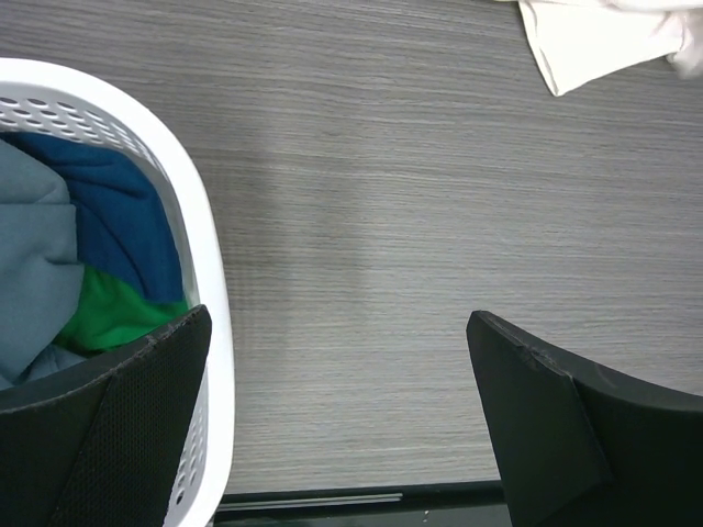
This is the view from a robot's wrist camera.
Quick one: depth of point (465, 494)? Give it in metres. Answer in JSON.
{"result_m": 0.326}
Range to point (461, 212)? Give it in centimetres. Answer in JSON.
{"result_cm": 29.9}
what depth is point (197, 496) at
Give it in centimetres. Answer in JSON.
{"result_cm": 19.6}
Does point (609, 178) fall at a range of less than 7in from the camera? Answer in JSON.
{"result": false}
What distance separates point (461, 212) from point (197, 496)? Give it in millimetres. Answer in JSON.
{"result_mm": 229}
